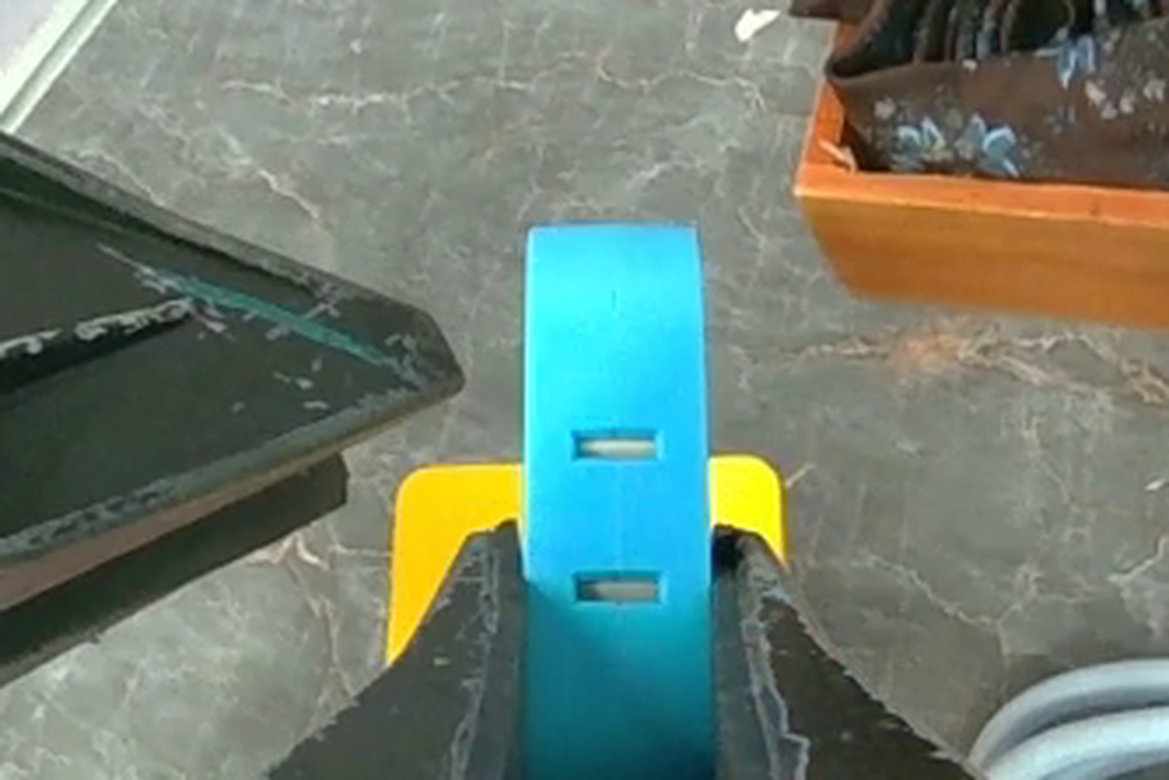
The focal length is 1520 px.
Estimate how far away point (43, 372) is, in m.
0.175
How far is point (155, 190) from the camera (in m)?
0.406
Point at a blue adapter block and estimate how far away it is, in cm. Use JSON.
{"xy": [617, 519], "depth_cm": 13.0}
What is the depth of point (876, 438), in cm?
31.2
